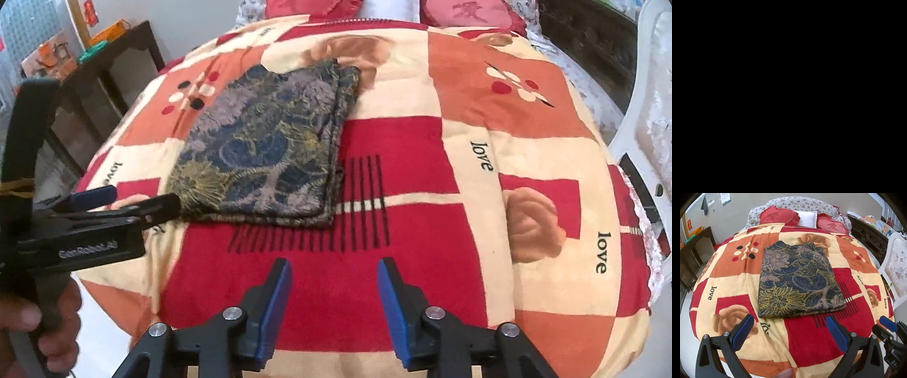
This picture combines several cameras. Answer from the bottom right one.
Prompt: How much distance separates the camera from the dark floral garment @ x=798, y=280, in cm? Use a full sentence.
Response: The dark floral garment @ x=798, y=280 is at a depth of 21.1 cm.

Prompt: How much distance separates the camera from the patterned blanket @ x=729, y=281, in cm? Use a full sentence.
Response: The patterned blanket @ x=729, y=281 is at a depth of 24.3 cm.

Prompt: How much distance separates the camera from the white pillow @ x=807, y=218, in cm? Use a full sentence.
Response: The white pillow @ x=807, y=218 is at a depth of 64.3 cm.

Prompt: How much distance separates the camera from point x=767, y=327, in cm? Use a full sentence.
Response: Point x=767, y=327 is at a depth of 16.9 cm.

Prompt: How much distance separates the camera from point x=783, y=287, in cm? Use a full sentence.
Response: Point x=783, y=287 is at a depth of 20.2 cm.

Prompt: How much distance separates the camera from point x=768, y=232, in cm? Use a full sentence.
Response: Point x=768, y=232 is at a depth of 36.8 cm.

